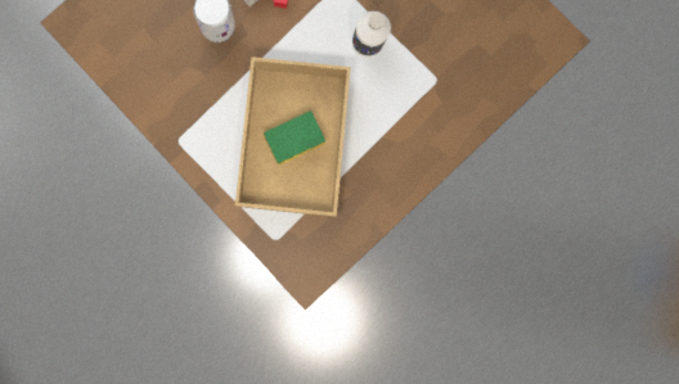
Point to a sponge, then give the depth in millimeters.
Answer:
[295, 138], 1263 millimeters

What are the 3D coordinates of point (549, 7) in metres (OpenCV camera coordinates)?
(0.446, -0.396, 1.369)

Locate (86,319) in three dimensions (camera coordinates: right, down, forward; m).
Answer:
(-0.886, 0.448, 2.132)

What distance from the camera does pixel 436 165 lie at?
4.358 feet

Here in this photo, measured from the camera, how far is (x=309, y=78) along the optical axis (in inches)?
51.63

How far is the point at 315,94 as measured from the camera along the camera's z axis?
4.300ft

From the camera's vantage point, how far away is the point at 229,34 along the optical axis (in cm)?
128.4

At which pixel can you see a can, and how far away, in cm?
(214, 16), 119.6 cm

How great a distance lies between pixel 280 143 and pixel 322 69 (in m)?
0.171

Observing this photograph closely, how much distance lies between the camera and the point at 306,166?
1300mm

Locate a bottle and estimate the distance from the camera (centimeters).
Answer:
[371, 34], 121.2 centimeters

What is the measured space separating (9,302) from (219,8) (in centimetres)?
150.2

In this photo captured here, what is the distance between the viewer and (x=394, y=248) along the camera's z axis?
223.8 centimetres

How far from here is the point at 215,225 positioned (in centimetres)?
218.9

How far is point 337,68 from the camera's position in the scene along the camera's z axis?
49.00 inches

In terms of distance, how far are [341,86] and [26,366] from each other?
1.586m
